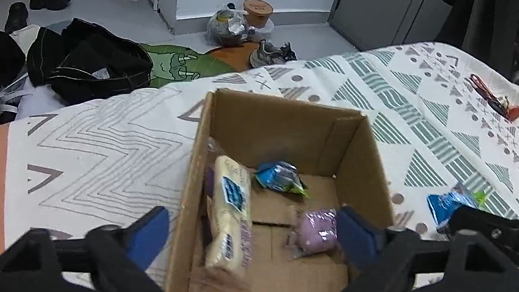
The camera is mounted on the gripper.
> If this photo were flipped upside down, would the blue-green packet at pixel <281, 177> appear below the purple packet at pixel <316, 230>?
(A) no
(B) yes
(B)
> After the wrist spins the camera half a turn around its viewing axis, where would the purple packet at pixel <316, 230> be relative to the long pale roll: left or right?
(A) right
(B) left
(B)
